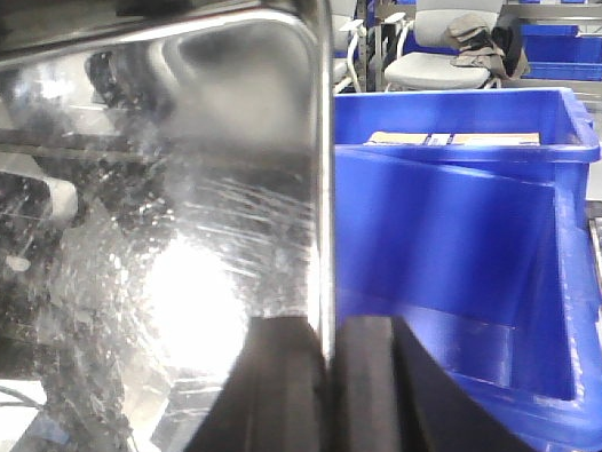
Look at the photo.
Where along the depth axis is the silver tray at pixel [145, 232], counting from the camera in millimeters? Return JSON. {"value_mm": 209}
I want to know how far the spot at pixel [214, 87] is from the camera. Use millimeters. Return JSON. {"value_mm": 194}
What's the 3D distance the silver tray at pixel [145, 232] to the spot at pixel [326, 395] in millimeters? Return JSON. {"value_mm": 129}
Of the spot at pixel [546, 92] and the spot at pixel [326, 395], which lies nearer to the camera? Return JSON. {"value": "spot at pixel [326, 395]"}
